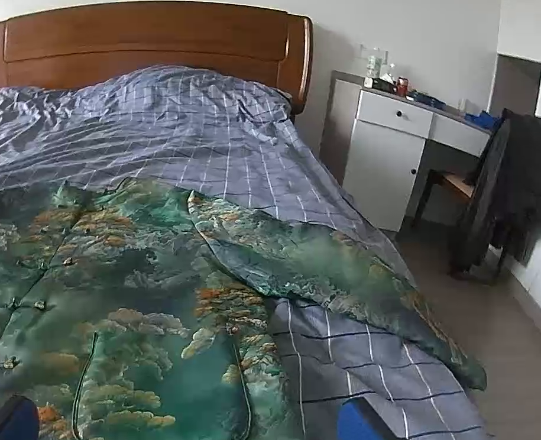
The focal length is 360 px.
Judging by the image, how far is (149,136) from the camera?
1.111 m

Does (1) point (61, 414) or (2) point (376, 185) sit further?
(2) point (376, 185)

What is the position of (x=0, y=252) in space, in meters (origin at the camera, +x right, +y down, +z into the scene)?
(-0.368, 0.031, 0.398)

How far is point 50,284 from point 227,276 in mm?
217

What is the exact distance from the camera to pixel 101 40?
1.636 meters

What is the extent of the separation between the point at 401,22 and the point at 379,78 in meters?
0.535

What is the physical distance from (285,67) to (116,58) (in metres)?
0.889

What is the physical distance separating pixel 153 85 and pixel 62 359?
1.445 metres

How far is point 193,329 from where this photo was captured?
0.337m

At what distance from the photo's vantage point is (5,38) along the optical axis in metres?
1.496

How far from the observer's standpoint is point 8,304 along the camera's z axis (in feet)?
1.000

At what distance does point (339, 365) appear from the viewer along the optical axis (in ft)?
1.203

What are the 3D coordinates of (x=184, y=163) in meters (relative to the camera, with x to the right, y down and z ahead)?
(-0.212, -0.146, 0.891)

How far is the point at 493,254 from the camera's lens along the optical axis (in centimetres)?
185.4

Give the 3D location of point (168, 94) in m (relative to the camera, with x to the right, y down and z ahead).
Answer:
(-0.408, -0.556, 1.462)

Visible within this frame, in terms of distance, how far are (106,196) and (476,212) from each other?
164.0 centimetres

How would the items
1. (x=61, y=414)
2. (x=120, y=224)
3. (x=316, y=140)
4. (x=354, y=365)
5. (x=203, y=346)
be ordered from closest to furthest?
1. (x=61, y=414)
2. (x=203, y=346)
3. (x=354, y=365)
4. (x=120, y=224)
5. (x=316, y=140)

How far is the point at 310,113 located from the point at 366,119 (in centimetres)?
50.9

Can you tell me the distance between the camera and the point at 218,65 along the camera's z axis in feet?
5.883

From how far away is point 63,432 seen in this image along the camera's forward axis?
196 mm

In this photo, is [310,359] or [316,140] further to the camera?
[316,140]

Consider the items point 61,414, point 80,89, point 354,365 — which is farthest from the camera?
point 80,89
